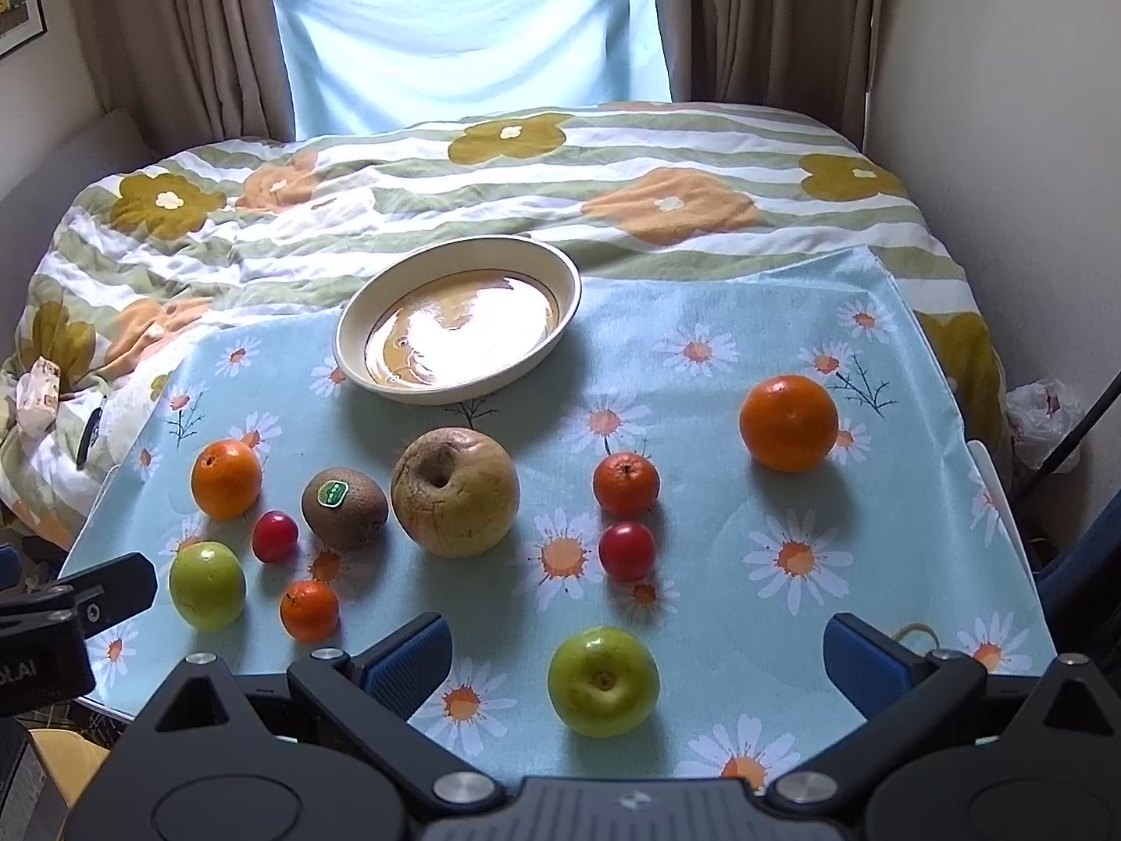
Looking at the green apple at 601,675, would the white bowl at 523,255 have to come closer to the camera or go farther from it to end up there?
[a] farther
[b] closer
b
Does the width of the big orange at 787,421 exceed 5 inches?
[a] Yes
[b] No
b
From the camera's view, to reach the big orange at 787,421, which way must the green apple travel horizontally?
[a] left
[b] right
b
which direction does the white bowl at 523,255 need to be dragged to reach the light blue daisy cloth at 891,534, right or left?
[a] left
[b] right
b
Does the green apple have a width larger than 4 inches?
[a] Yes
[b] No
b
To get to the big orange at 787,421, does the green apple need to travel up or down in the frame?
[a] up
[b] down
a
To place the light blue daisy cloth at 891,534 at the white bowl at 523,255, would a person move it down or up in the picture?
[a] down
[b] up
b
